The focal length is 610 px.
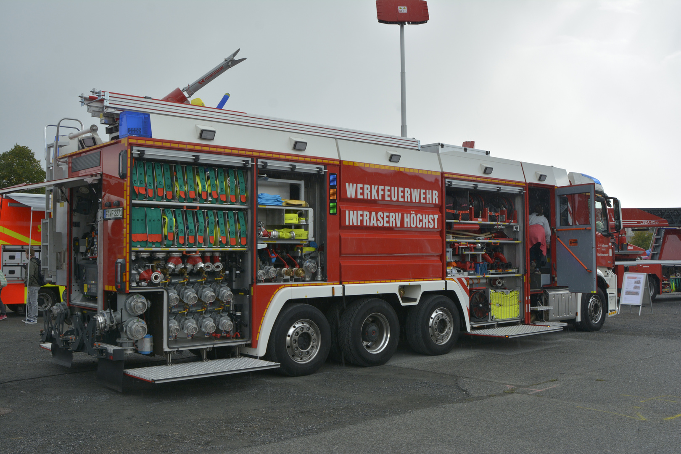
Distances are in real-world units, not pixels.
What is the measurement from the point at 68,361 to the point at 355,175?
15.1 ft

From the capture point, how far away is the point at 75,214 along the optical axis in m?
8.20

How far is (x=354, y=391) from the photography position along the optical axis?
7.20m

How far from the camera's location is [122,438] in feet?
17.4

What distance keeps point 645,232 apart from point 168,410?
7562cm

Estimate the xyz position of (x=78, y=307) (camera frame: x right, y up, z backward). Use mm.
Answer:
(-3353, -1026, -7812)

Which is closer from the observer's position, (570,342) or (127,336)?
(127,336)

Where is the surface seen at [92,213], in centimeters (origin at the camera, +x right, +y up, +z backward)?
(-335, 18, -823)

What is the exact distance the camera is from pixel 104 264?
695cm

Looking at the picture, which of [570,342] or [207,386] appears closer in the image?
[207,386]

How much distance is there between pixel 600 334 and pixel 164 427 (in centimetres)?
954

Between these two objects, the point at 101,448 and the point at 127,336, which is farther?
the point at 127,336

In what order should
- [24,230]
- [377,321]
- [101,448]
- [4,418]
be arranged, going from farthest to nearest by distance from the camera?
[24,230] → [377,321] → [4,418] → [101,448]

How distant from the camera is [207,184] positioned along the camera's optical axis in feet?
24.5

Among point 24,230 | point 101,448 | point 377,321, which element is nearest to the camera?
point 101,448

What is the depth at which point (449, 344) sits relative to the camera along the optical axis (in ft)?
32.8

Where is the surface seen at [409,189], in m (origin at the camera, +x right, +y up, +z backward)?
(1.07, 0.59, -9.50)

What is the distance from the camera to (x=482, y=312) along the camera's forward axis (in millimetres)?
10789

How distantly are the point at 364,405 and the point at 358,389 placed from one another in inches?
32.4

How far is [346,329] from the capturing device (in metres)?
8.59

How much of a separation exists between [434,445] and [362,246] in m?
4.08

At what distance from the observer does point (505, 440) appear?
5.23 meters

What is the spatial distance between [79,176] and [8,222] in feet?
32.2
